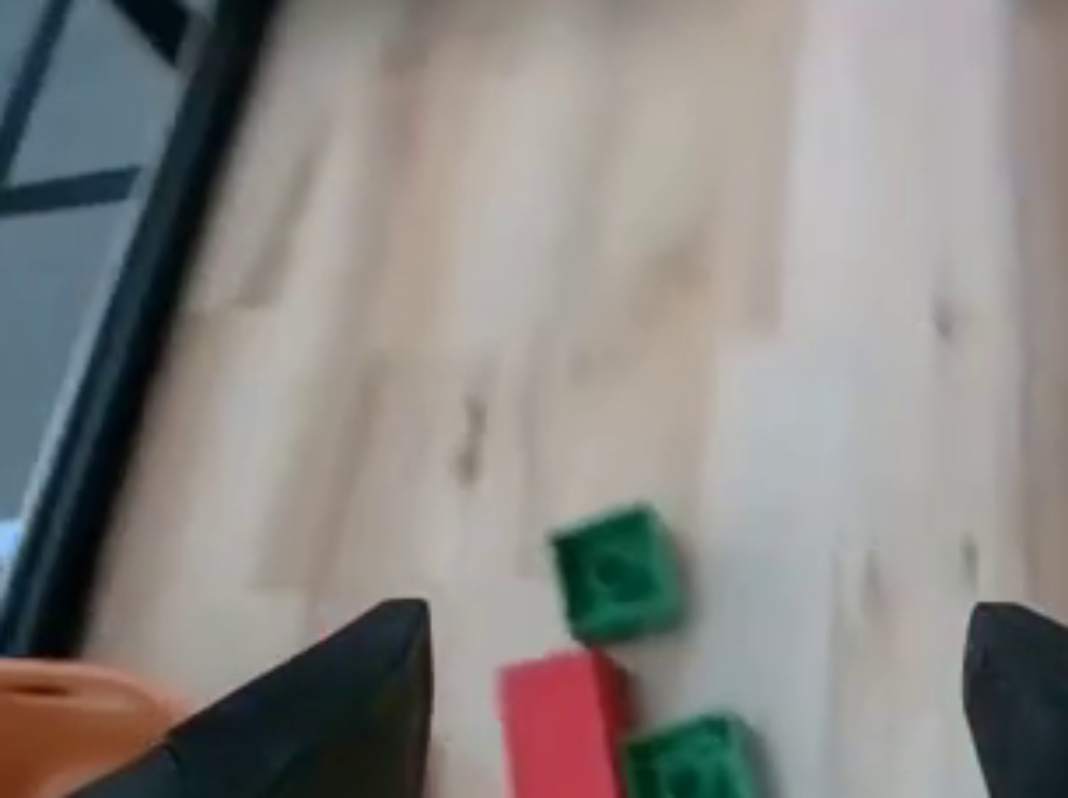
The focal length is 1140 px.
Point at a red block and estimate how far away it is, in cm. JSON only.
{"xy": [565, 694], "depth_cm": 30.5}
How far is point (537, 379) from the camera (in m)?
0.388
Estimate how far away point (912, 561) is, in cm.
31.9
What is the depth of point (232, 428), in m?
0.425
